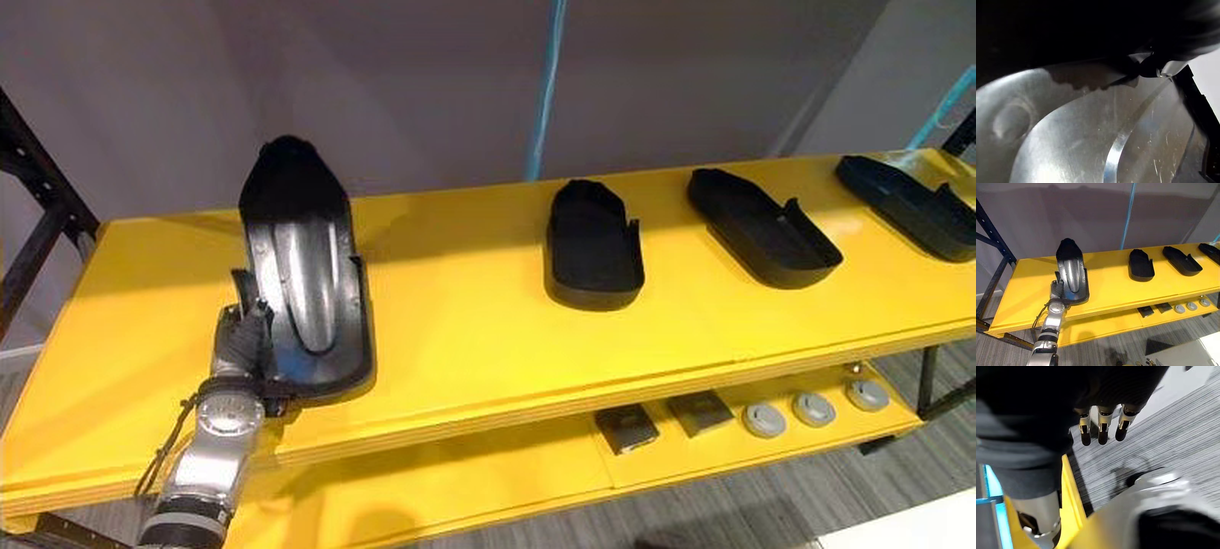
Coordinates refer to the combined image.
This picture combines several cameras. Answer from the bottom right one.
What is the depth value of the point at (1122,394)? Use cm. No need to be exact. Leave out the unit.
6

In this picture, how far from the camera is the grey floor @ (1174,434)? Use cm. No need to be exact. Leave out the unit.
49

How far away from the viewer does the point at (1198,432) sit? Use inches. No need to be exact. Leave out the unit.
18

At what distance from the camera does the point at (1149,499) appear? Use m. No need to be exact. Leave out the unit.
0.14

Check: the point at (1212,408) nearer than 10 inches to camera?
No

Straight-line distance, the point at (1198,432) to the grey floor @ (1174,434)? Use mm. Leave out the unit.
82

